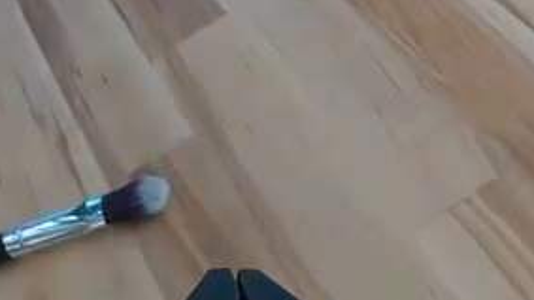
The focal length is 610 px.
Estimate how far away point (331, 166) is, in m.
0.238
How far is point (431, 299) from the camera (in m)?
0.204
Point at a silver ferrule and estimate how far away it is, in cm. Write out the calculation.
Position in the image: (74, 221)
Edge pixels: (7, 247), (101, 209)
Size in pixels = sqrt((101 - 7)^2 + (247 - 209)^2) = 101 px
Physical size: about 4.4 cm
Depth = focal length * physical size / size in pixels = 610 * 4.4 / 101 = 26.6 cm
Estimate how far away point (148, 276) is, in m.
0.243
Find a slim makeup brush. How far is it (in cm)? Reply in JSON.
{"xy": [138, 199], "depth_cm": 24.9}
